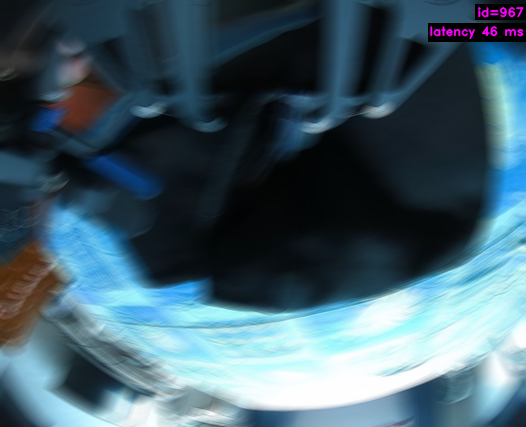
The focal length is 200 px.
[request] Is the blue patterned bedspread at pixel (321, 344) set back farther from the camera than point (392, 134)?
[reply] Yes
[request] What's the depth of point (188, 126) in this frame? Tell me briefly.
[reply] It's roughly 12.6 cm from the lens.
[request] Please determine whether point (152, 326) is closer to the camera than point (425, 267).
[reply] No
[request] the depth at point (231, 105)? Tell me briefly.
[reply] That's 7.0 cm.
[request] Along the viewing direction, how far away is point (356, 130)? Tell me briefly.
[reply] I'd estimate 11.3 cm.
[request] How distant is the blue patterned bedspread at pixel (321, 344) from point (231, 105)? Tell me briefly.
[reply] It comes to 36.9 cm.
